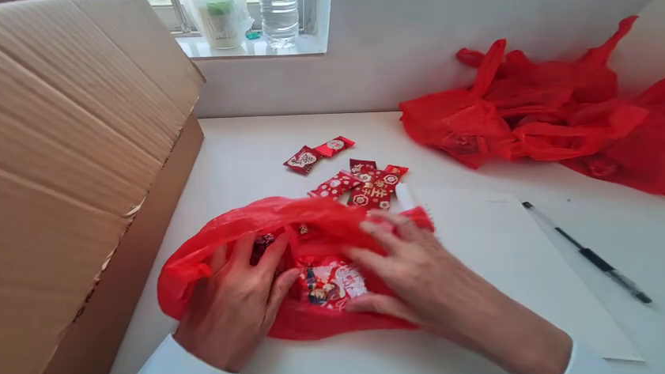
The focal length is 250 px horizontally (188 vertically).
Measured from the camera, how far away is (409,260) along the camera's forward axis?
8.90 inches

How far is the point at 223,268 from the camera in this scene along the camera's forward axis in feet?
0.737

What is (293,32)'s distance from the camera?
39.4cm

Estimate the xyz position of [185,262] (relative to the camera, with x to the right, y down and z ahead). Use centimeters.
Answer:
(-10.1, 6.7, 17.1)

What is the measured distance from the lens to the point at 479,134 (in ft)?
1.332

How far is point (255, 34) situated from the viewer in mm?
424

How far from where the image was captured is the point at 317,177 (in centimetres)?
39.7

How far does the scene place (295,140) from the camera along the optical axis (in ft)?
1.615

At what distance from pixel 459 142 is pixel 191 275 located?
16.50 inches

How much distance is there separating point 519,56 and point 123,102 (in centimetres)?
60.6

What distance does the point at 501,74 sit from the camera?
1.506 ft

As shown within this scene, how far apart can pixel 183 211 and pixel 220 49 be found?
38.7 cm

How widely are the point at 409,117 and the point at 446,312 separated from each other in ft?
1.285

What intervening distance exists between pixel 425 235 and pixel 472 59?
0.430 metres

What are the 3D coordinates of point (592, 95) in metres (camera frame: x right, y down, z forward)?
(0.411, -0.198, 0.434)

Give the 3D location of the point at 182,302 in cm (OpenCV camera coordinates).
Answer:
(-12.6, 12.6, 21.5)

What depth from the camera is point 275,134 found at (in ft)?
1.586
